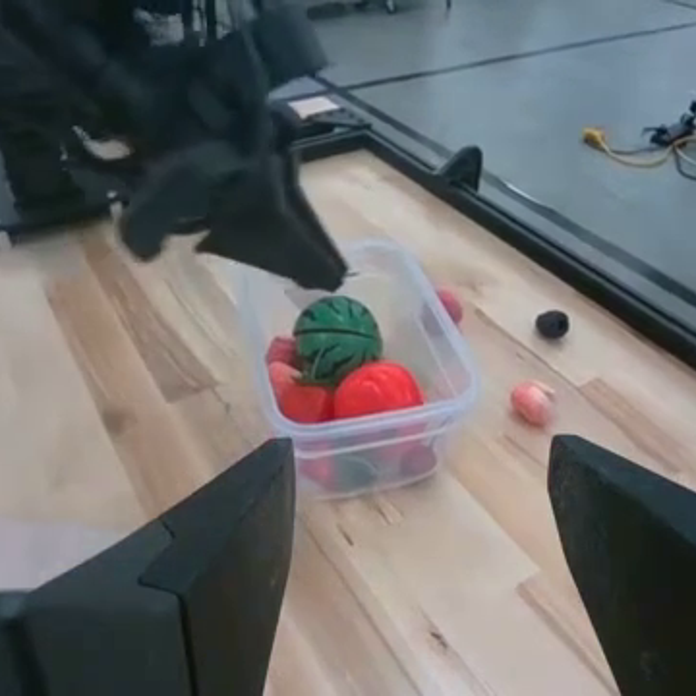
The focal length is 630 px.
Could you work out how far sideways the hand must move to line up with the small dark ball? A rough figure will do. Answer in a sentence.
With respect to the gripper tips, the lateral displacement of the small dark ball is 0.14 metres right.

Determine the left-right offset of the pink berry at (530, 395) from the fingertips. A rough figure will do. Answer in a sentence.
The left/right displacement of the pink berry at (530, 395) relative to the tool tip is 0.10 metres right.

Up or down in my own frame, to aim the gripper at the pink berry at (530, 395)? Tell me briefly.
Move down.

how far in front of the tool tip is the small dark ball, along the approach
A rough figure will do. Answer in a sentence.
Along the gripper's pointing direction, the small dark ball lies ahead of the fingertips by 0.39 metres.

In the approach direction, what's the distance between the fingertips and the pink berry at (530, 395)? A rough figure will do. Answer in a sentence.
The approach depth from the fingertips to the pink berry at (530, 395) is about 0.30 metres.

